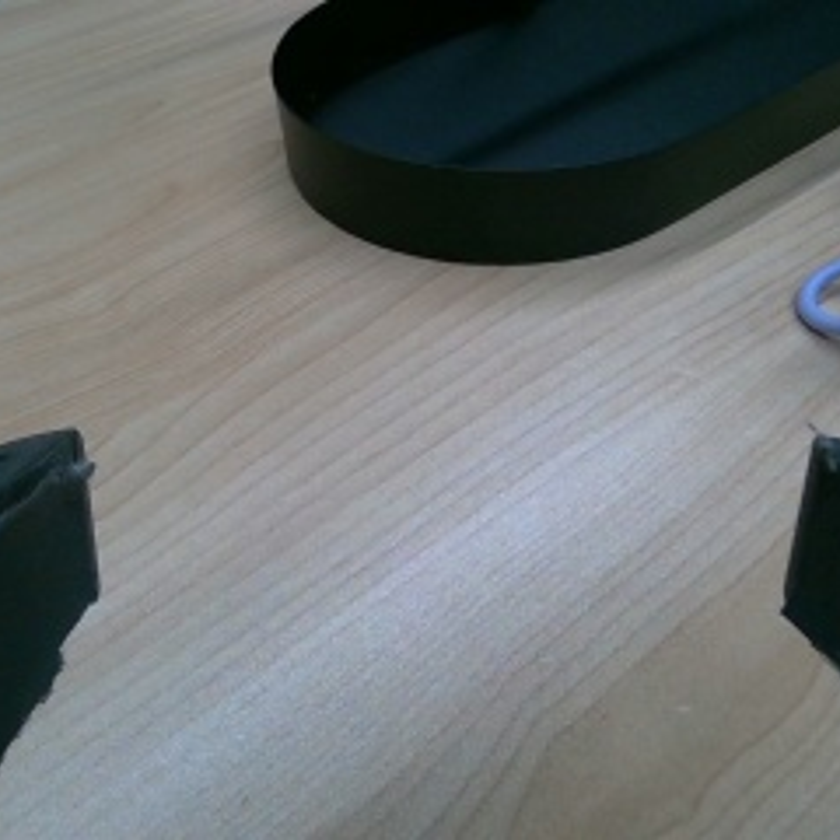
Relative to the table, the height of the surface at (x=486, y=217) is 0.016 metres.
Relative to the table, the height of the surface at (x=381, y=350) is 0.000 metres.
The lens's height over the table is 0.141 metres.
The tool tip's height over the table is 0.050 metres.
